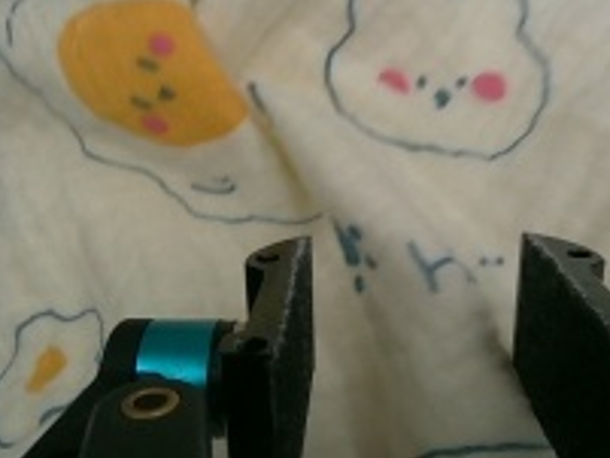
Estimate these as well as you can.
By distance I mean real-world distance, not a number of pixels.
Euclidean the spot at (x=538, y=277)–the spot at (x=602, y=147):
5.6 cm
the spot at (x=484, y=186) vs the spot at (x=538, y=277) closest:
the spot at (x=538, y=277)
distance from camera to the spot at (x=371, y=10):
16.1 cm
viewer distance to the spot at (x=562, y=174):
12.1 cm
